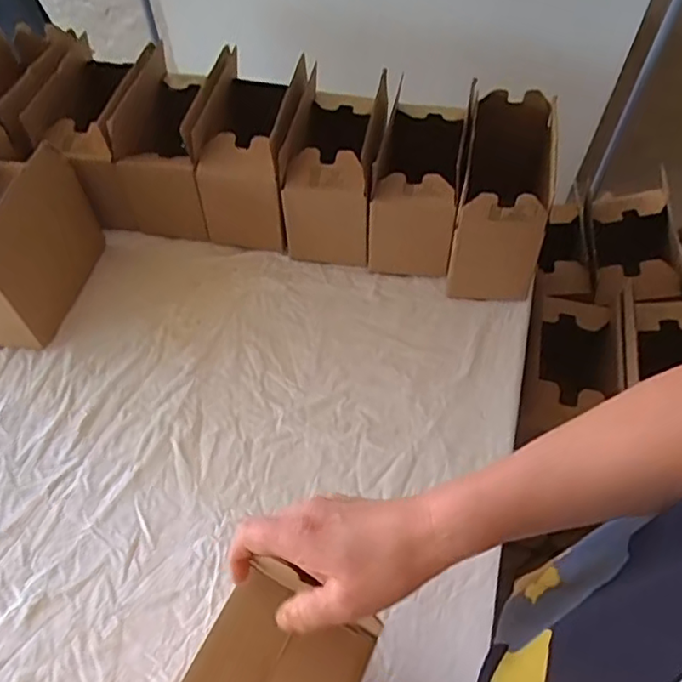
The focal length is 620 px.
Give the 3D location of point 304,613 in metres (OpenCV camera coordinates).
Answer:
(-0.021, 0.159, 0.363)

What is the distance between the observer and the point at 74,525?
0.66 m

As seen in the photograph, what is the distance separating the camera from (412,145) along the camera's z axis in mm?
844

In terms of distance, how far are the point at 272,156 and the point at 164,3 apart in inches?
26.62

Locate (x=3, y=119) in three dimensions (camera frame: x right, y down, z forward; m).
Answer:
(-0.427, -0.281, 0.791)

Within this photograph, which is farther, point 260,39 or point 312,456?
point 260,39

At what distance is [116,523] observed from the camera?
665 millimetres

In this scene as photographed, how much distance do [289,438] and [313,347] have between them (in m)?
0.13

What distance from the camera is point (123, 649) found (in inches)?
23.37

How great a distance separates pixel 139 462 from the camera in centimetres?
70.3

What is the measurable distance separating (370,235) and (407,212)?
6.3 cm

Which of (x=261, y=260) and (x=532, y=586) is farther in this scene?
(x=261, y=260)

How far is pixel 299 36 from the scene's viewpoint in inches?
44.09

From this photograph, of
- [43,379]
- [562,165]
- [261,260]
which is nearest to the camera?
[43,379]

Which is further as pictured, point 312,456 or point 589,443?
point 312,456

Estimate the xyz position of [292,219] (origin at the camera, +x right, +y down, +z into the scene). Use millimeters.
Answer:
(-63, -159, 820)

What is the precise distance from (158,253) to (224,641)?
614mm

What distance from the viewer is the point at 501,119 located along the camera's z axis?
2.683 feet

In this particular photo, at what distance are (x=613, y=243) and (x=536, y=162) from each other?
0.885 feet

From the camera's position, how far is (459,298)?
0.83 metres

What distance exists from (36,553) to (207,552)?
0.18m

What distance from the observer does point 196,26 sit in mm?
1229

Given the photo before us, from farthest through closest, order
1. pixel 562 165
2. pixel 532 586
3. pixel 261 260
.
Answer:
pixel 562 165 → pixel 261 260 → pixel 532 586
